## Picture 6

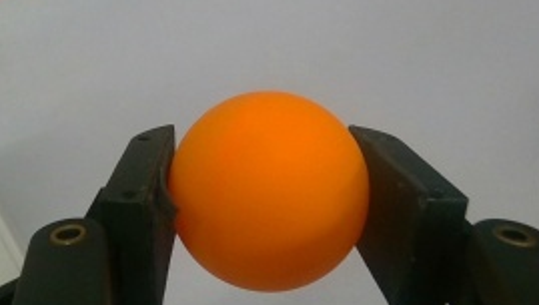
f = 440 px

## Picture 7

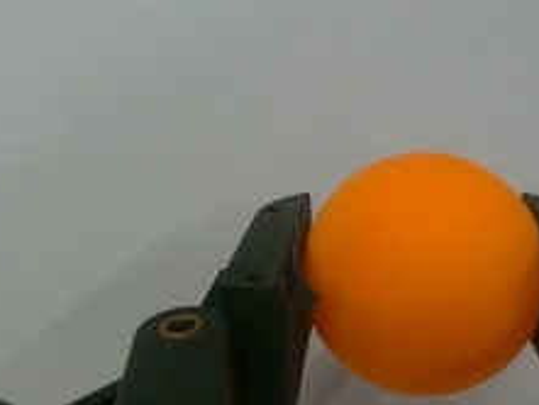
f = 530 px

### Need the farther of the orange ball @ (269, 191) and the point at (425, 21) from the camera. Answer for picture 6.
the point at (425, 21)

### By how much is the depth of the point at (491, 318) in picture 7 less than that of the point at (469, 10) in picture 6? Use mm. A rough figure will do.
292 mm

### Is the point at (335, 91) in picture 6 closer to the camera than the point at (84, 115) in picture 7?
no

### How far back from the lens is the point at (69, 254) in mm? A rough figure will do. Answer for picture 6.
64 mm

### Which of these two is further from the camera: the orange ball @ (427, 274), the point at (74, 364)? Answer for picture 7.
the point at (74, 364)

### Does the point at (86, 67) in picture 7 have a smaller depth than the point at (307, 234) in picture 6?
no

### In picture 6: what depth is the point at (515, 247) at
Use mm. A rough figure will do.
73 mm

